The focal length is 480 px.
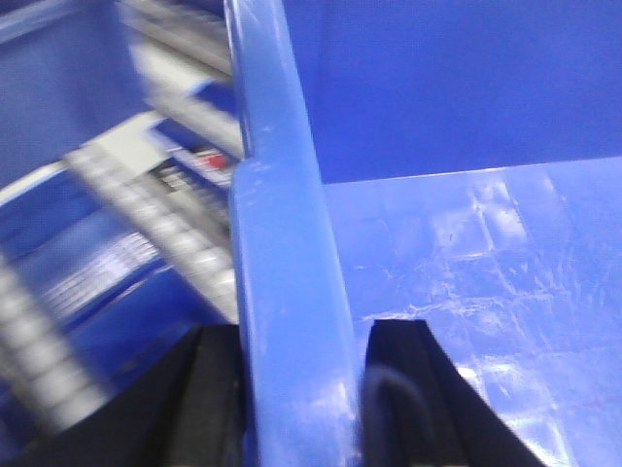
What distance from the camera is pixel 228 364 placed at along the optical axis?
0.304ft

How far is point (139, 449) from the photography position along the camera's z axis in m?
0.067

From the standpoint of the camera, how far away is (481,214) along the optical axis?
31.9cm

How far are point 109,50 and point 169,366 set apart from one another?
1.610 feet

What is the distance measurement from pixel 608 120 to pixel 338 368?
300mm

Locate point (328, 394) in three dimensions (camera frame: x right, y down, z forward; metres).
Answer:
(0.005, 0.033, 0.087)

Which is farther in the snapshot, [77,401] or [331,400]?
[77,401]

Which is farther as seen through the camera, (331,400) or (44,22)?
(44,22)

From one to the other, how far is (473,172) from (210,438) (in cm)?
30.0

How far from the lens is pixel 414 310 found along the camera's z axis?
0.909 ft

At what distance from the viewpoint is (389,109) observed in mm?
273

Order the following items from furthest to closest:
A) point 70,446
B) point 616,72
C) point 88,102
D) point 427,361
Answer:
point 88,102
point 616,72
point 427,361
point 70,446

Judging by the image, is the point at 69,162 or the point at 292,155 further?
the point at 69,162

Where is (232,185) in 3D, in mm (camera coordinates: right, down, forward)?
(-17, -7, 119)

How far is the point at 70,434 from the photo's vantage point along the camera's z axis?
0.070 meters

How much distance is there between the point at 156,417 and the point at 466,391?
0.052 meters

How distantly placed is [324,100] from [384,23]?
5.6 centimetres

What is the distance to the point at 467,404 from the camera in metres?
0.081

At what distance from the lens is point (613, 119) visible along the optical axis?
0.973 feet

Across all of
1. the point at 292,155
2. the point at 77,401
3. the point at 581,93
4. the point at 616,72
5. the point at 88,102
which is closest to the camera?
the point at 292,155

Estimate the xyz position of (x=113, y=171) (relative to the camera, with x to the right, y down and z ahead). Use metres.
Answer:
(-0.236, -0.051, 0.603)

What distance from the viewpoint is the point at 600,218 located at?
12.55 inches

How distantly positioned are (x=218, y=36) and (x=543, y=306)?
0.633 m
